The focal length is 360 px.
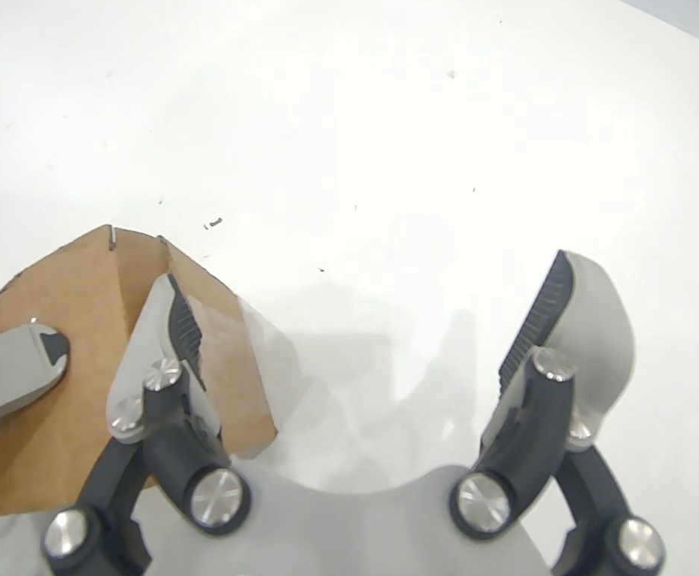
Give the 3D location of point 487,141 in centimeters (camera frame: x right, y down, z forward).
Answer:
(10.0, -10.3, 24.4)

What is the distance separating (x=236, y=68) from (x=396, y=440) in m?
0.292

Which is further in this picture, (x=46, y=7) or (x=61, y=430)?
(x=46, y=7)

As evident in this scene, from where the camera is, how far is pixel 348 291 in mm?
211

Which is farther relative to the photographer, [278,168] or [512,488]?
[278,168]

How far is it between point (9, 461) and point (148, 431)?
76 millimetres

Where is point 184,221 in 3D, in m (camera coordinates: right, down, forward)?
(-0.104, -0.043, 0.229)

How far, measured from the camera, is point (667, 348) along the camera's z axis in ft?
0.642

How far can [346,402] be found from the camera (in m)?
0.192

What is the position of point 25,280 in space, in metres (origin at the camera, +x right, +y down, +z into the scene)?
(-0.111, -0.002, 0.118)

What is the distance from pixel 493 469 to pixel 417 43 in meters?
0.316

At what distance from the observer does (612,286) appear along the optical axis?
0.266 ft

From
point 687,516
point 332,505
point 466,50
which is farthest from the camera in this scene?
point 466,50

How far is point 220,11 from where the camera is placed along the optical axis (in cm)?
29.9

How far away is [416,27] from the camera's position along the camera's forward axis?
284mm

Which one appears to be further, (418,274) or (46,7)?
(46,7)

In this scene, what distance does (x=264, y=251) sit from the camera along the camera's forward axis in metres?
0.221

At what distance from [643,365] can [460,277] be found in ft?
0.345

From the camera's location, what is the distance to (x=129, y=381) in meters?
0.085

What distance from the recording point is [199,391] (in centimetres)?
9.0

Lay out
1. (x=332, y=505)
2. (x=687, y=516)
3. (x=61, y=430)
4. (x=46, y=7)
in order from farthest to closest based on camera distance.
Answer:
(x=46, y=7), (x=687, y=516), (x=61, y=430), (x=332, y=505)

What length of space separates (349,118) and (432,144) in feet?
0.207
